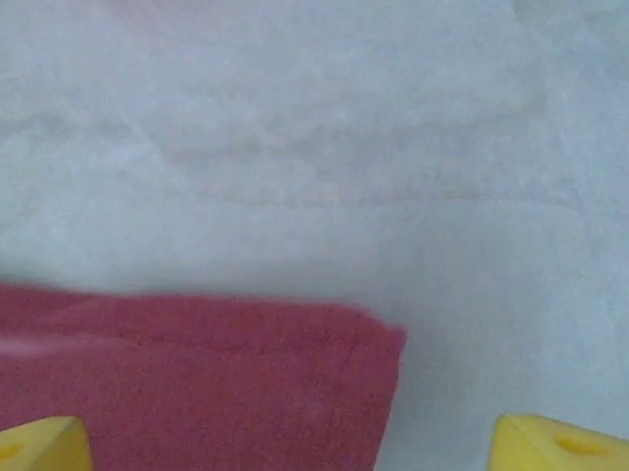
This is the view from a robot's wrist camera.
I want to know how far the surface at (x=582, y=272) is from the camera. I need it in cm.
The surface at (x=582, y=272) is at a depth of 14.6 cm.

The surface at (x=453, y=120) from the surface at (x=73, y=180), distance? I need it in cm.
The 3D distance between the surface at (x=453, y=120) and the surface at (x=73, y=180) comes to 9.7 cm.

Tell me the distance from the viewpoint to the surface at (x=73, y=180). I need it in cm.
Relative to the camera, the surface at (x=73, y=180) sits at a depth of 16.3 cm.

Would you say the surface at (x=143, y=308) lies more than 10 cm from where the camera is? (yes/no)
Yes

